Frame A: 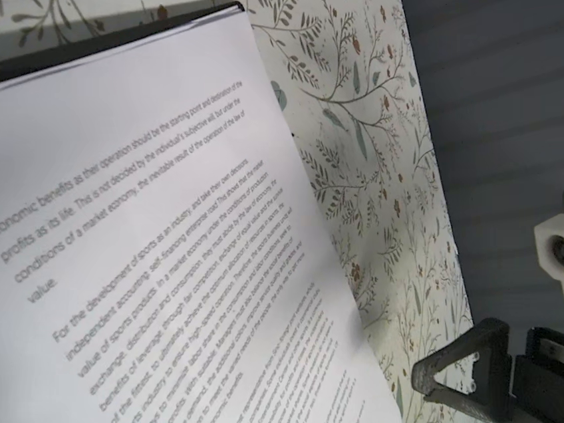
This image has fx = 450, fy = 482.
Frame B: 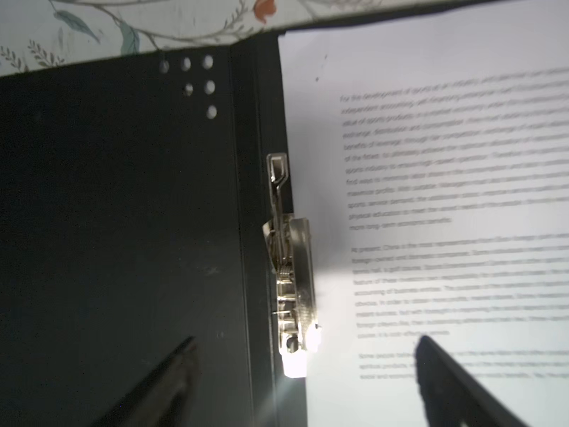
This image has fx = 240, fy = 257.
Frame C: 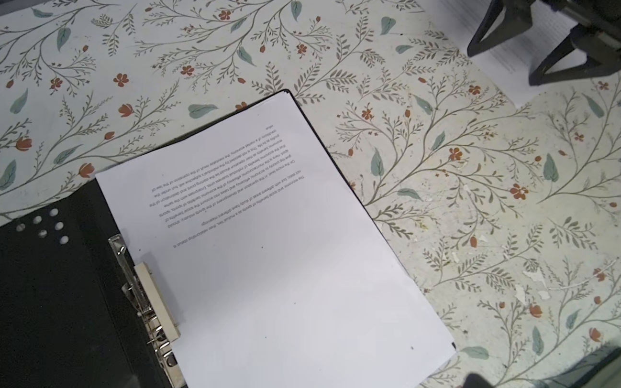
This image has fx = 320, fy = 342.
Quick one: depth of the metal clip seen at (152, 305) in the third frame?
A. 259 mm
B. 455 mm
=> A
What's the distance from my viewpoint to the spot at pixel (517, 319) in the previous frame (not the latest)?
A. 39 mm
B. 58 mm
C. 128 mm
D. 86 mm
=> C
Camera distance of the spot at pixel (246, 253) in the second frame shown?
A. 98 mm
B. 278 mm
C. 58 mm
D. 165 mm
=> D
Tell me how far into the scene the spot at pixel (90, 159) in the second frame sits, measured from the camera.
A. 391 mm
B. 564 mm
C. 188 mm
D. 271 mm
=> C
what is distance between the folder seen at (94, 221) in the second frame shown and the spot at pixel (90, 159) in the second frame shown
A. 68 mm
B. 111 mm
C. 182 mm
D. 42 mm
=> D
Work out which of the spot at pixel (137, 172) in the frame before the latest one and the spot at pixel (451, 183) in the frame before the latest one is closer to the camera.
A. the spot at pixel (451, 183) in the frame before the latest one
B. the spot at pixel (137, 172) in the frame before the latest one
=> A
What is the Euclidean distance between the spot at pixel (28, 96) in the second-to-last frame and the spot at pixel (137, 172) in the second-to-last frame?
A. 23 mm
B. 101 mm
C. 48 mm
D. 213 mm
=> B
